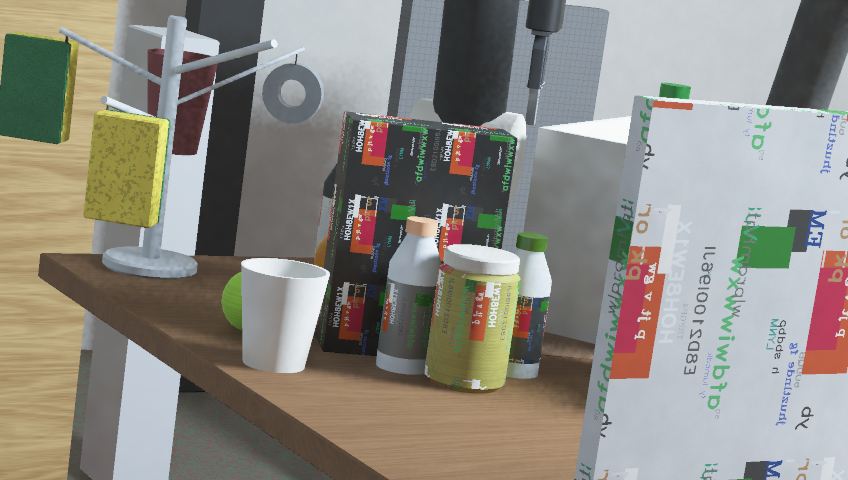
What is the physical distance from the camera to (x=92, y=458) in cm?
390.5

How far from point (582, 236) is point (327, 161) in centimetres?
302.0

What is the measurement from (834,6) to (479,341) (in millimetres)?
499

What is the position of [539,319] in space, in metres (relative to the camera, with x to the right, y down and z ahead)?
(0.113, 0.078, 1.879)

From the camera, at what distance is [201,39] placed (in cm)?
370.3

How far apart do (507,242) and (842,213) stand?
2.671m

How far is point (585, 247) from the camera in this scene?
2069mm

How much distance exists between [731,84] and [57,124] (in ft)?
11.830

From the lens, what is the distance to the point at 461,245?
1831mm

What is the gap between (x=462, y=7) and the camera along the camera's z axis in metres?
2.014

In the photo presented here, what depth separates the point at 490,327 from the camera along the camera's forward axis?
1787 millimetres

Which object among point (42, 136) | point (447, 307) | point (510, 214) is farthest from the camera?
point (510, 214)

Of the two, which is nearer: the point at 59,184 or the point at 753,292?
the point at 753,292

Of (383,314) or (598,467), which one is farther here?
(383,314)

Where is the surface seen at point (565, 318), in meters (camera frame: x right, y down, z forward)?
(0.154, 0.086, 2.088)

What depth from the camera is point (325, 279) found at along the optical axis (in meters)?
1.777

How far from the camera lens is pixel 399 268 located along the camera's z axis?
5.989 ft

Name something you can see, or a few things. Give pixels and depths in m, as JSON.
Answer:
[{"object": "cup", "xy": [280, 312], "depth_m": 1.760}]
